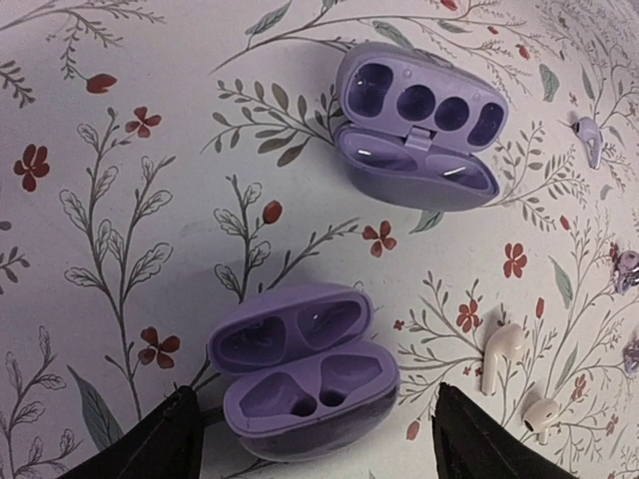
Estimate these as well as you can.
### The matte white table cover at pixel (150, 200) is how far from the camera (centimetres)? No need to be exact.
Estimated at 10 cm.

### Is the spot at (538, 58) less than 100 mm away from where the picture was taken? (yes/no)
No.

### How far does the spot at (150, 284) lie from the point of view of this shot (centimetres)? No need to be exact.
Estimated at 10 cm.

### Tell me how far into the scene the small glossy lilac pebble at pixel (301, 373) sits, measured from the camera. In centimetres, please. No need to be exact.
Depth: 9 cm.

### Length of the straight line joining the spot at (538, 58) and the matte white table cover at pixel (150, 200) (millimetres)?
approx 226 mm

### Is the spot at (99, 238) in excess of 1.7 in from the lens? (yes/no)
Yes.

